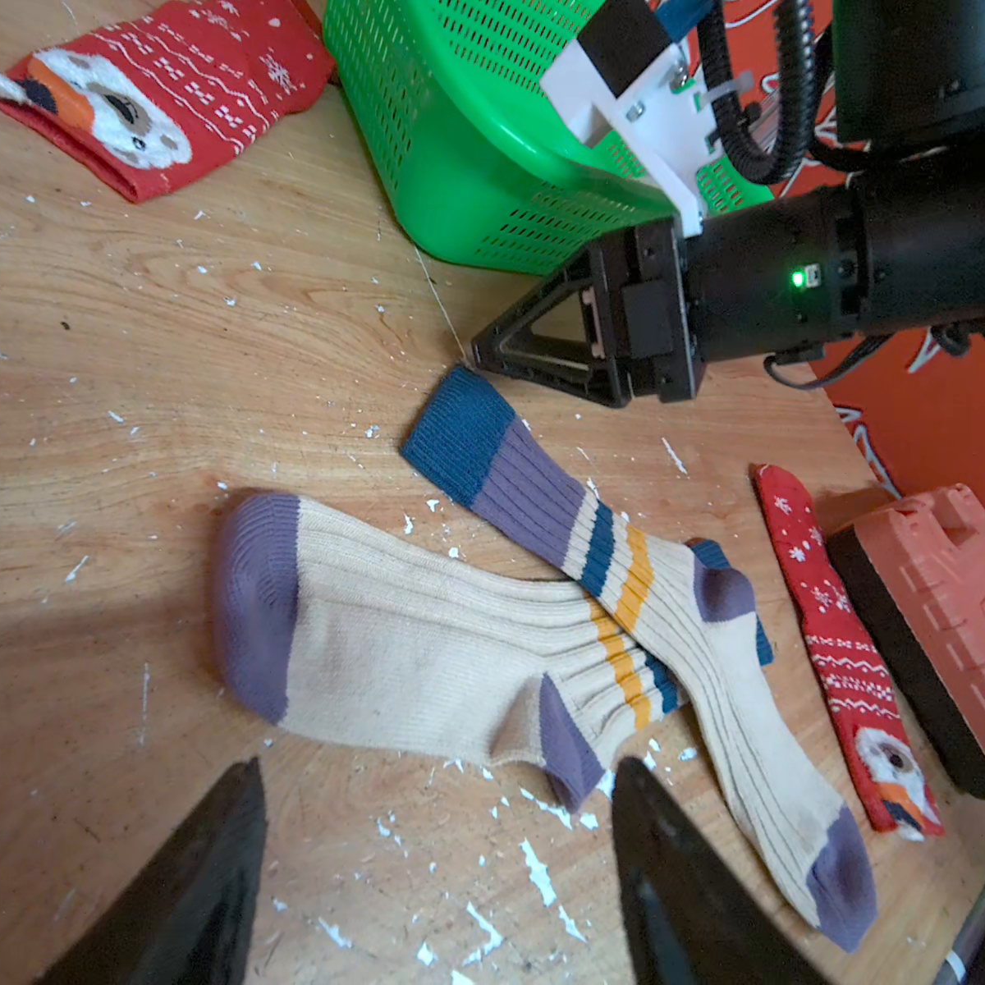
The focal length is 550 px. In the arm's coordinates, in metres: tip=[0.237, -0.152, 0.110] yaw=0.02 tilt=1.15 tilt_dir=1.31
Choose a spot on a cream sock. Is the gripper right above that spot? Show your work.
Cream sock: at (385, 648)
Where the gripper would land: (263, 827)
Offset right in the picture ≈ 0.032 m
Offset up in the picture ≈ 0.052 m
Picture right, in the arm's axes = (cos(yaw), sin(yaw)) = (cos(0.02), sin(0.02)) = (1.000, 0.020)
Picture up, in the arm's axes = (-sin(yaw), cos(yaw)) = (-0.020, 1.000)
Move = offset right × picture right + offset up × picture up = 0.032 × (1.000, 0.020) + 0.052 × (-0.020, 1.000) = (0.031, 0.053) m
New position = tip + move = (0.237, -0.152) + (0.031, 0.053) = (0.268, -0.099) m
Length of the move = √(0.031² + 0.053²) = 0.061 m
Lined up (within 0.02 m)? 0.061 ≥ 0.02, so no
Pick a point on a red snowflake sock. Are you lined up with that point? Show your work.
Red snowflake sock: at (856, 682)
Where the gripper would land: (263, 827)
Offset right in the picture ≈ 0.376 m
Offset up in the picture ≈ 0.087 m
Picture right, in the arm's axes = (cos(yaw), sin(yaw)) = (cos(0.02), sin(0.02)) = (1.000, 0.020)
Picture up, in the arm's axes = (-sin(yaw), cos(yaw)) = (-0.020, 1.000)
Move = offset right × picture right + offset up × picture up = 0.376 × (1.000, 0.020) + 0.087 × (-0.020, 1.000) = (0.374, 0.095) m
New position = tip + move = (0.237, -0.152) + (0.374, 0.095) = (0.611, -0.057) m
Length of the move = √(0.374² + 0.095²) = 0.386 m
Lined up (within 0.02 m)? 0.386 ≥ 0.02, so no
